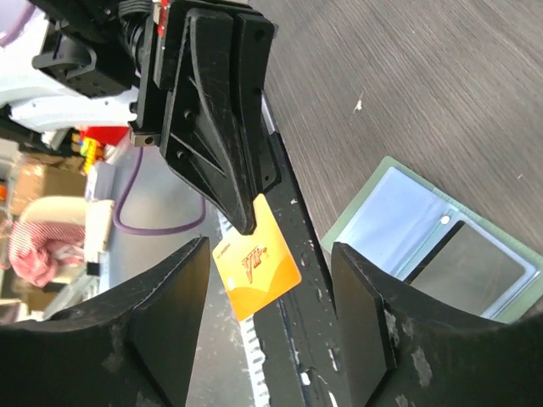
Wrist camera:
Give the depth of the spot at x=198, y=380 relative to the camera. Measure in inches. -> 17 in
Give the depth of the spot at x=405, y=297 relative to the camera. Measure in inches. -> 3 in
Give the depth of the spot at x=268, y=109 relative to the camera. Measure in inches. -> 19 in
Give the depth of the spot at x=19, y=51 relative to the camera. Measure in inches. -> 13 in
